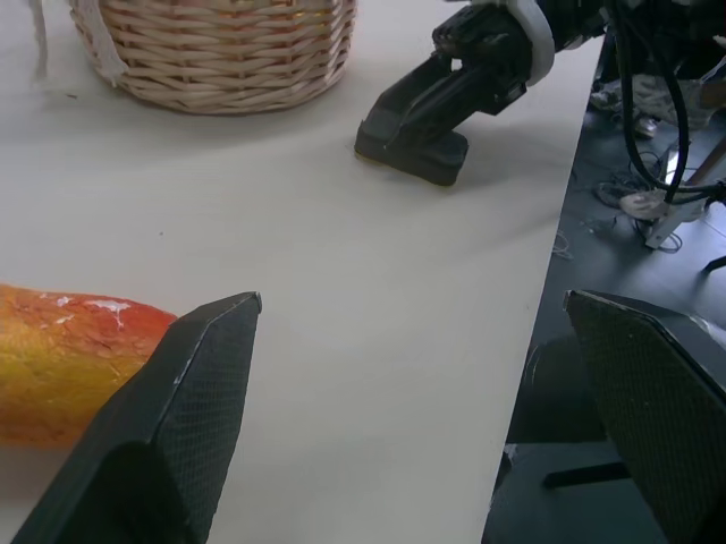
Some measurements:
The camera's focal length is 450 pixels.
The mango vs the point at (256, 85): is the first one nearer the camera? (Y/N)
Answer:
Y
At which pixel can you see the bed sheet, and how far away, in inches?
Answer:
not in this picture
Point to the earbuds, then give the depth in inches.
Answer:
not found
